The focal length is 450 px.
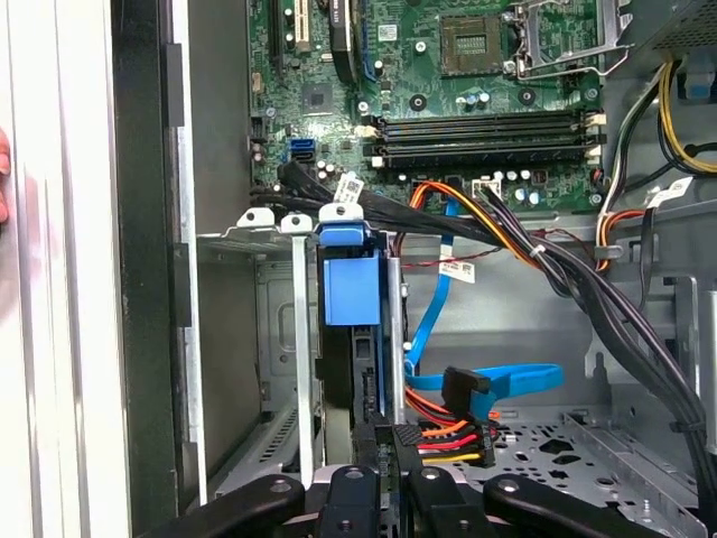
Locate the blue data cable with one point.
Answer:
(511, 381)

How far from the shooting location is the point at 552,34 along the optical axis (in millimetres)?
305

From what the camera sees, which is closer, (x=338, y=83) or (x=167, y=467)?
(x=167, y=467)

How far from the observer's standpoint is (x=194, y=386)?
16.9 cm

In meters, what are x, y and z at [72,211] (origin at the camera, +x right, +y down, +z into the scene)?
(-0.227, -0.050, 0.352)

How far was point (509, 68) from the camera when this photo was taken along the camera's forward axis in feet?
1.007

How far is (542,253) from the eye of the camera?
0.818 feet

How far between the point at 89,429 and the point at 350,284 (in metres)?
0.300

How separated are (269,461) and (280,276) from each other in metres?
0.144

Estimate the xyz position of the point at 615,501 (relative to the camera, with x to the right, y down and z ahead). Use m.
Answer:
(0.124, 0.108, 0.209)

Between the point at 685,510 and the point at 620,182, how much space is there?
0.657ft

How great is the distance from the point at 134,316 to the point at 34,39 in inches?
13.02

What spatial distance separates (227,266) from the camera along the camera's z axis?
27.2 centimetres

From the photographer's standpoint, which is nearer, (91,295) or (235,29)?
(235,29)

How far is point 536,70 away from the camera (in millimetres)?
305

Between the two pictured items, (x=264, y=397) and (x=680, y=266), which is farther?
(x=264, y=397)

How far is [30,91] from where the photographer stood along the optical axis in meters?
0.355

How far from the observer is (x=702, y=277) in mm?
213
